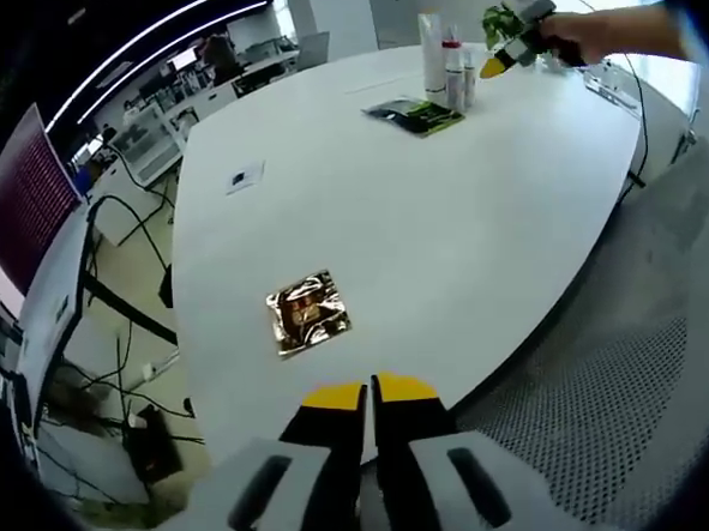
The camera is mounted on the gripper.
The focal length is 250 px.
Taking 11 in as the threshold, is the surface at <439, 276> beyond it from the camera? no
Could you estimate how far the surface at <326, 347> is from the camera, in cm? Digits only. 19.1
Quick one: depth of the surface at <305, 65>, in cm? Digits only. 169.6
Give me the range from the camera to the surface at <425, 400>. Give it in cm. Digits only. 8.2
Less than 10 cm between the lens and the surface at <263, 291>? no
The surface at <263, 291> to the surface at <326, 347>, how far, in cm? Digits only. 8.7
